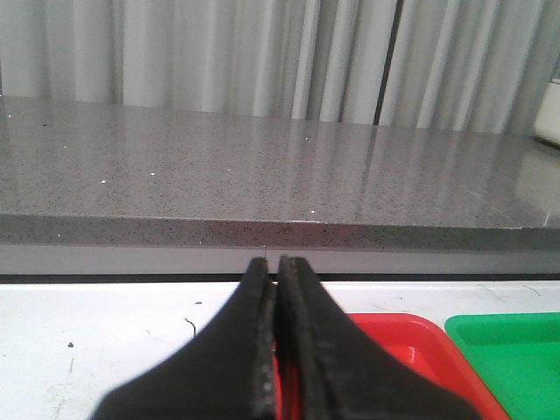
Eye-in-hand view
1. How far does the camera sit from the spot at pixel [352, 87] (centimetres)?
About 117.7 cm
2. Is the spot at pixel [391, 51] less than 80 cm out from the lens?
No
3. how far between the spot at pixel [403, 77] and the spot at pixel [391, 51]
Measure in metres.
About 0.080 m
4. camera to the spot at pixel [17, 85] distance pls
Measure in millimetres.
About 1035 mm
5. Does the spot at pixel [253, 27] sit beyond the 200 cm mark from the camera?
No
